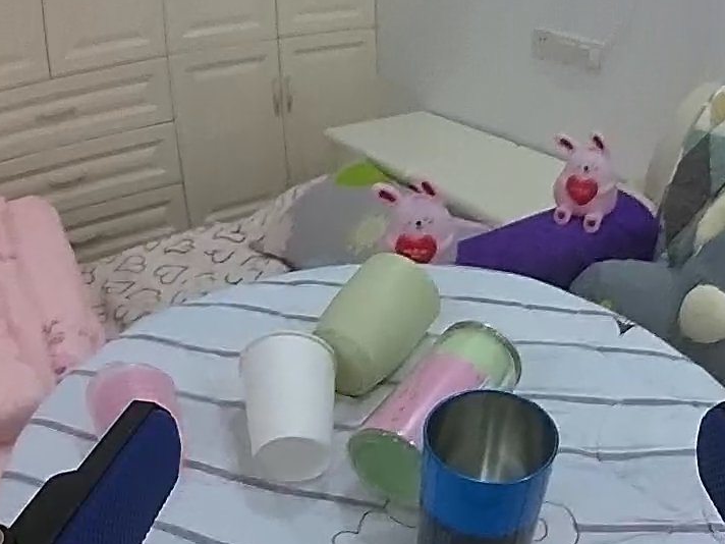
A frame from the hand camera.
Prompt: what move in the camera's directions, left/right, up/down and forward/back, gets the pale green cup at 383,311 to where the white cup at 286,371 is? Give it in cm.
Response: 5.9 cm left, then 3.2 cm down, then 7.4 cm back.

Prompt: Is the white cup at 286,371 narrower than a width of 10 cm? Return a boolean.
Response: True

